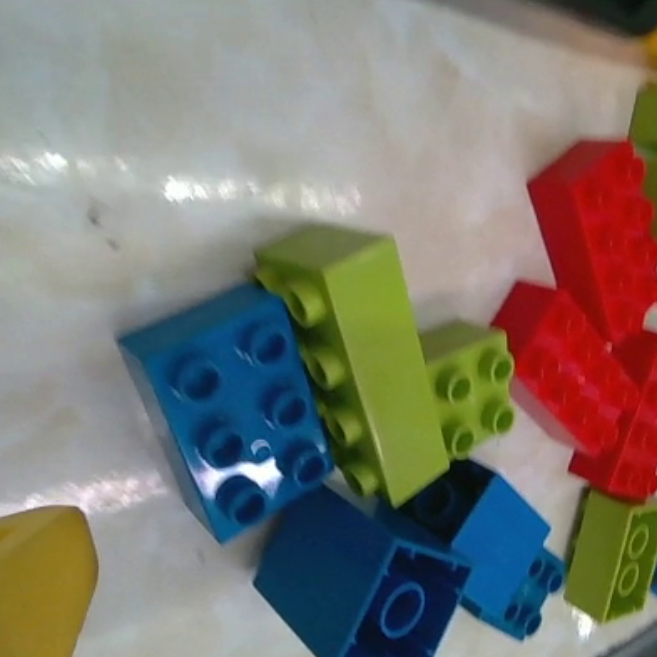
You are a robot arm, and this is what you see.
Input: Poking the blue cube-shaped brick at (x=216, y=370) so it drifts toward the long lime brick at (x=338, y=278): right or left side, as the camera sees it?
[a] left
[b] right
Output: [a] left
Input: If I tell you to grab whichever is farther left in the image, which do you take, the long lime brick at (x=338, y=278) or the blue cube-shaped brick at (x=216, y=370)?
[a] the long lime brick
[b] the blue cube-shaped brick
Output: [b] the blue cube-shaped brick
